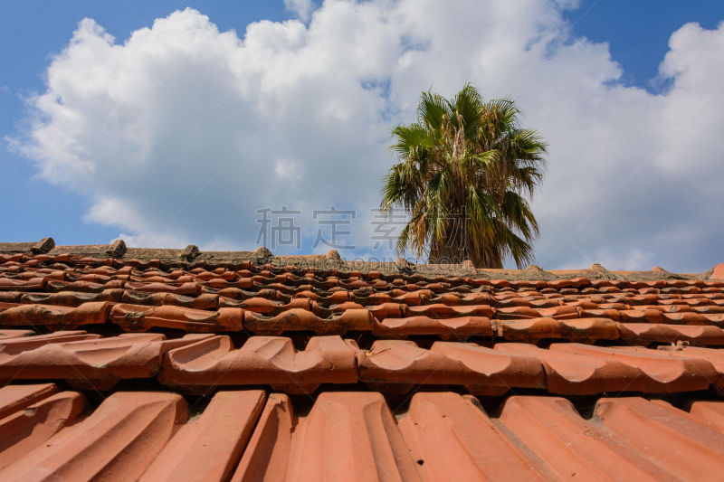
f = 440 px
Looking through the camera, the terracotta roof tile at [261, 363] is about 508 mm away.
